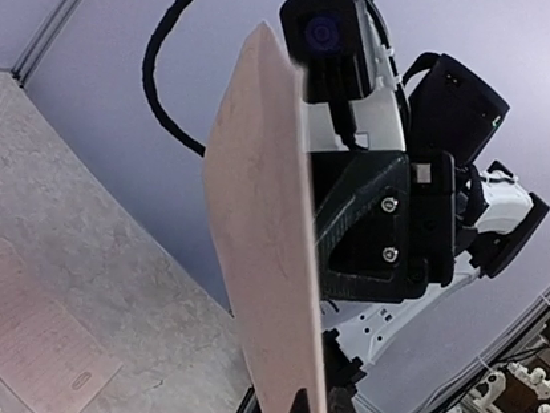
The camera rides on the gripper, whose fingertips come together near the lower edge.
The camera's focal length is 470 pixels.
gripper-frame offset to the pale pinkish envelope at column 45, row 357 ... left: 0.27 meters, down: 0.25 meters, forward: 0.21 meters
